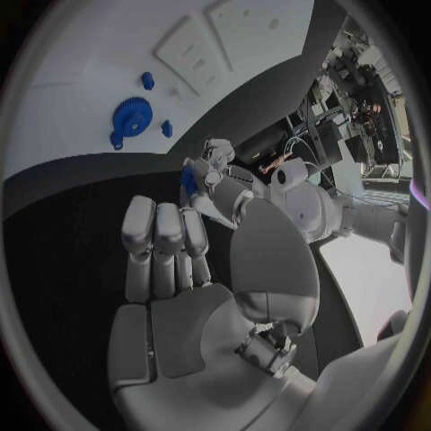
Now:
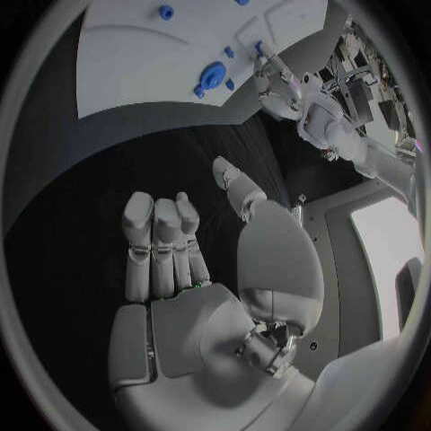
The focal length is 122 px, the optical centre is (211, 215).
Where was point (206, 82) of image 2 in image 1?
[121, 126]
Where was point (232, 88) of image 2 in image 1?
[168, 134]
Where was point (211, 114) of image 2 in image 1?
[156, 162]
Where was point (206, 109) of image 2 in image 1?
[146, 157]
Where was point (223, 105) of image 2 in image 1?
[170, 152]
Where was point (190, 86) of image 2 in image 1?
[105, 134]
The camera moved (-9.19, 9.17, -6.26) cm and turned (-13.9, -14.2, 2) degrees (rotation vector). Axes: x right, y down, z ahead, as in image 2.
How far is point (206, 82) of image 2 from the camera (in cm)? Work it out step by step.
Match in image 1: (121, 126)
Lens distortion: too large to triangulate
Depth by eye ~ 19.5 cm
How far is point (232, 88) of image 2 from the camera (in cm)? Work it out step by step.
Match in image 1: (168, 134)
Lens distortion: too large to triangulate
Depth by eye ~ 24.5 cm
